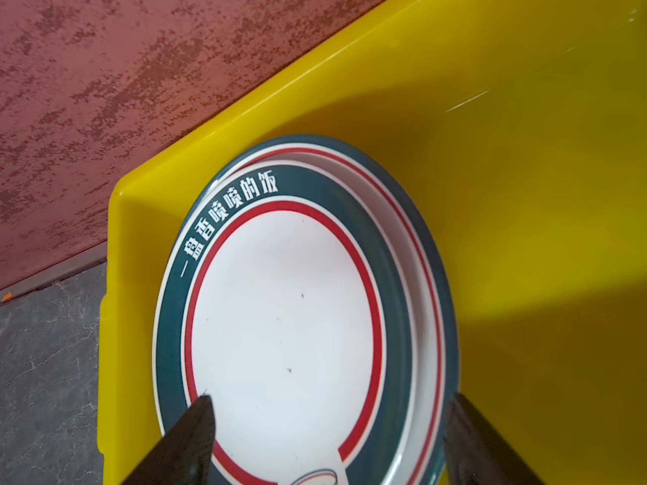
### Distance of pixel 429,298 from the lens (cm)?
13.1

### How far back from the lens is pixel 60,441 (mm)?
383

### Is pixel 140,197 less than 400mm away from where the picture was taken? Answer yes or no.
Yes.

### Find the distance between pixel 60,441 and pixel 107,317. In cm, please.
26.9

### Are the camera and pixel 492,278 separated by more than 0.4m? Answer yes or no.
No.

